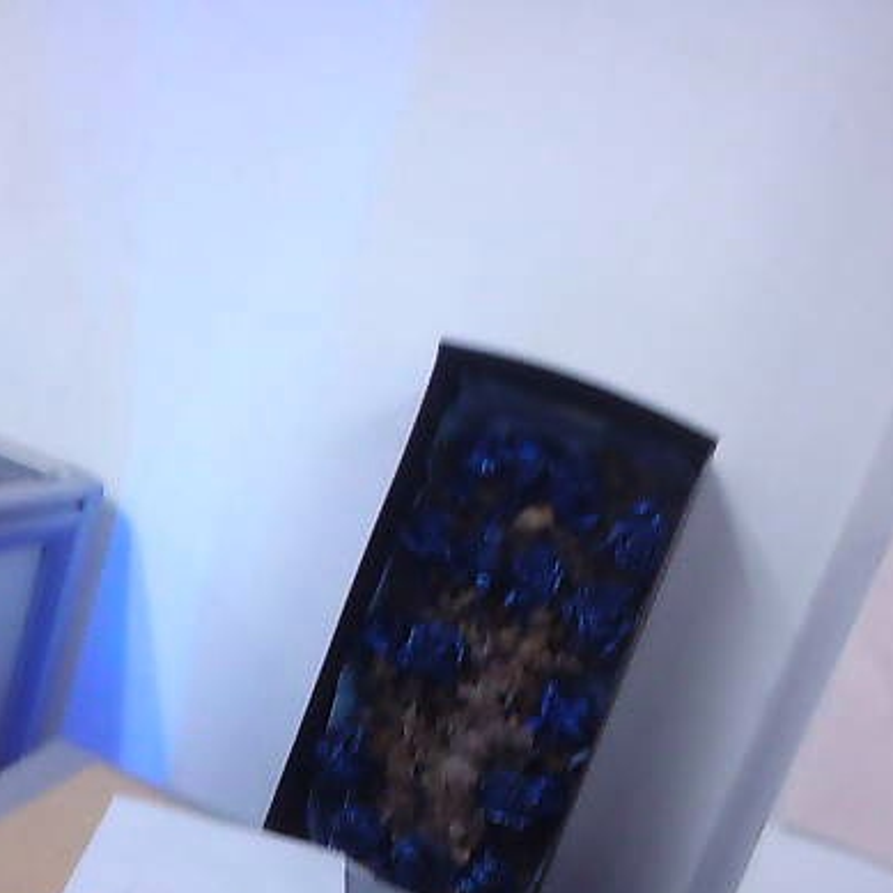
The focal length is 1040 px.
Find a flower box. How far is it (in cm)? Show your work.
Pixel: (499, 646)
Endpoints: (353, 585), (617, 687)
Span in the image = sqrt((617 - 353)^2 + (687 - 585)^2) = 283 px
Physical span: about 21.1 cm
Depth = focal length * physical span / span in the image = 1040 * 21.1 / 283 = 77.5 cm
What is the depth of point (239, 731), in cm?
97.6
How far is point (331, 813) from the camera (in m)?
0.79
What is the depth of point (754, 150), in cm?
77.8
